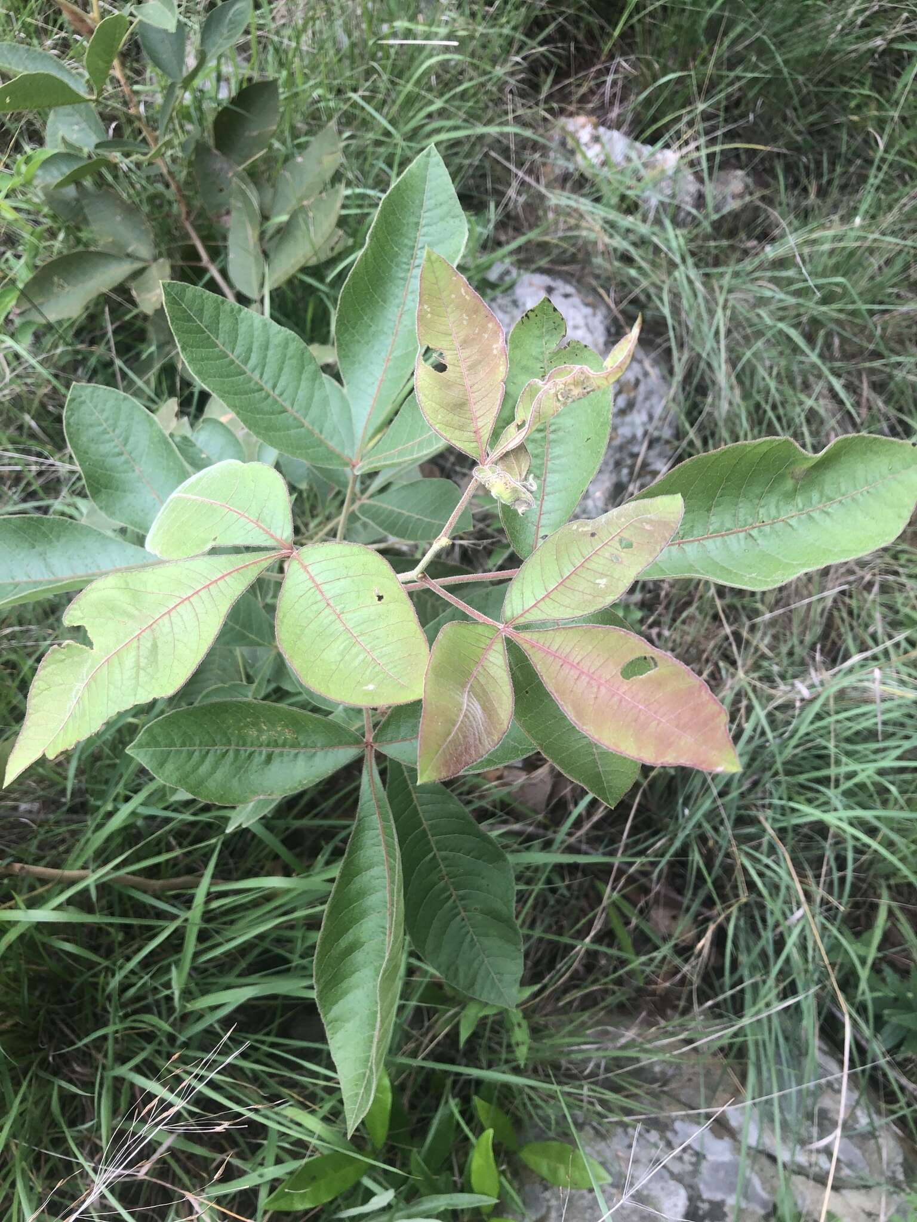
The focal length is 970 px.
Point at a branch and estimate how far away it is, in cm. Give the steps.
Location: (172, 186)
Endpoints: (116, 56), (231, 301)
Span in the image = √((231 − 116)² + (301 − 56)²) = 271 px
Physical span ≈ 15.1 cm
Depth = focal length × physical span / span in the image = 970 × 15.1 / 271 = 54.0 cm
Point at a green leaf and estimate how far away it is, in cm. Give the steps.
Location: (363, 951)
Endpoints: (348, 1134), (371, 756)
Span in the image = √((371 − 348)² + (1134 − 756)²) = 379 px
Physical span ≈ 13.5 cm
Depth = focal length × physical span / span in the image = 970 × 13.5 / 379 = 34.6 cm
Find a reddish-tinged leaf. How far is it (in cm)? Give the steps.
Location: (631, 696)
Endpoints: (521, 632), (739, 764)
Span in the image = √((739 − 521)² + (764 − 632)²) = 255 px
Physical span ≈ 7.3 cm
Depth = focal length × physical span / span in the image = 970 × 7.3 / 255 = 27.8 cm
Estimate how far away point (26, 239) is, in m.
0.596
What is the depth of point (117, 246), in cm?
54.4
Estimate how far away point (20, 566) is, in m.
0.361
